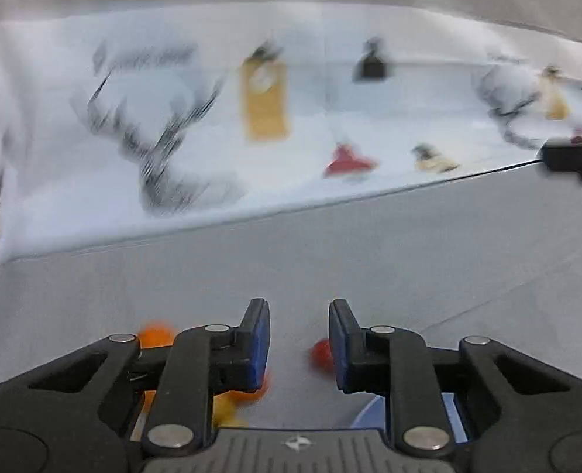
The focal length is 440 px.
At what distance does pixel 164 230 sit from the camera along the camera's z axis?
465 mm

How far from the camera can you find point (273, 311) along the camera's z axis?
390 millimetres

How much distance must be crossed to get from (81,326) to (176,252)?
13.1 cm

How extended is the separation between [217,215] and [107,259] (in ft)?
0.456

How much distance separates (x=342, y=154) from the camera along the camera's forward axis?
608mm

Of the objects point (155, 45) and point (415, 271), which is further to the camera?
point (155, 45)

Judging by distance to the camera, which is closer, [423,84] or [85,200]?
[85,200]

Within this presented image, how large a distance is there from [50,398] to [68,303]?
0.339 m

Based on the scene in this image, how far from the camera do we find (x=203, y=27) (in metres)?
0.512

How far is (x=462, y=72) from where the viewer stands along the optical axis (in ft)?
2.153

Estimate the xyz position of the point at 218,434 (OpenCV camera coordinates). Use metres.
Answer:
(-0.012, 0.032, 0.064)

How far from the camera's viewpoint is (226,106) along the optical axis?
562mm

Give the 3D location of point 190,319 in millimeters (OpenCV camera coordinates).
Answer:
(-87, 73, 371)

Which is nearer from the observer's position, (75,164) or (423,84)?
(75,164)

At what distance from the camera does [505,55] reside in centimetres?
67.4

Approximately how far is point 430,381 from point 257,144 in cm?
52.8

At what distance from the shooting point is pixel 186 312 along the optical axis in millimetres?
376

